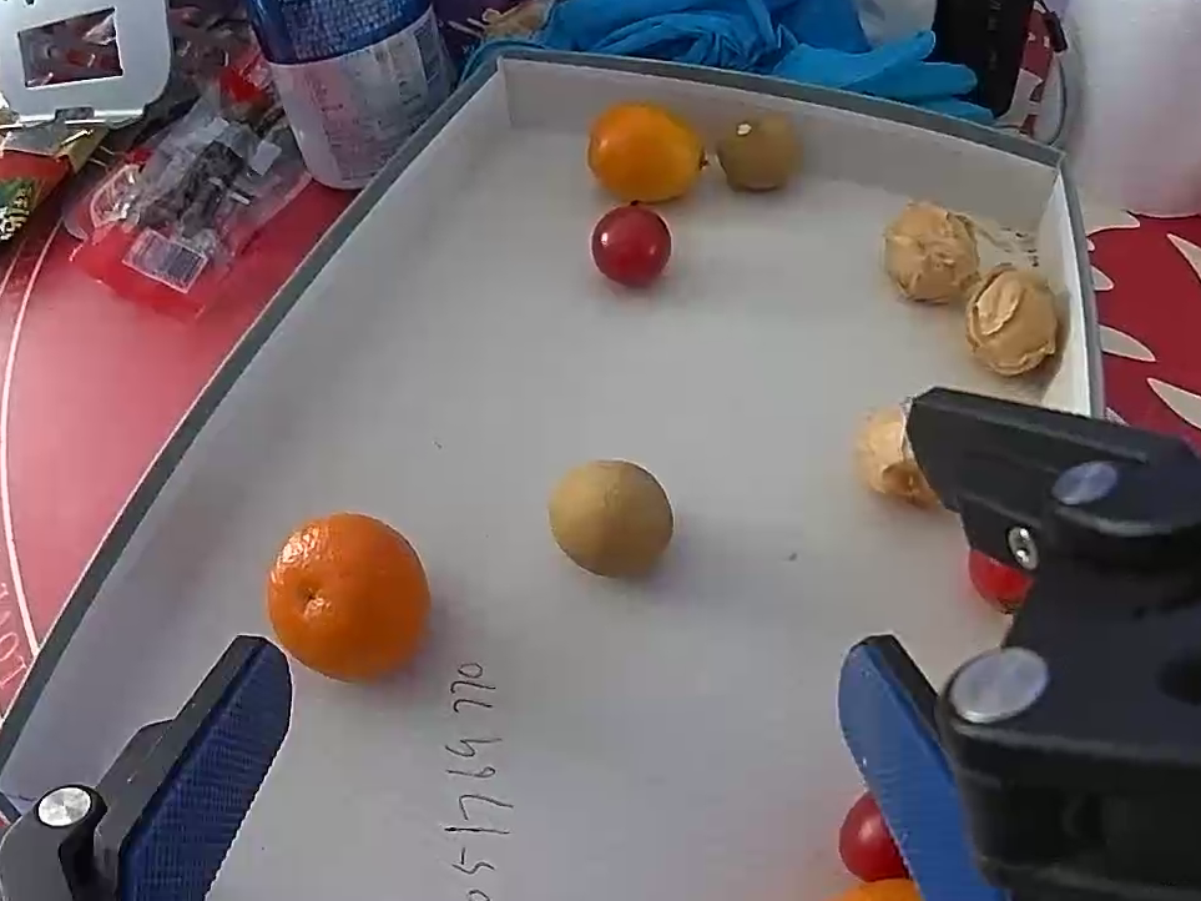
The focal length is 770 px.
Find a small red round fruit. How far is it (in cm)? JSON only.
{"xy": [632, 238], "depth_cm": 21.1}
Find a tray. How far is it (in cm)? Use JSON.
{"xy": [445, 357], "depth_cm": 21.7}
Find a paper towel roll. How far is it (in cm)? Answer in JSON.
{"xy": [1159, 24], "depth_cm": 17.1}
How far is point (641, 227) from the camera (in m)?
0.211
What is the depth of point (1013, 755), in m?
0.045
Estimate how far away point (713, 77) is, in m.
0.237
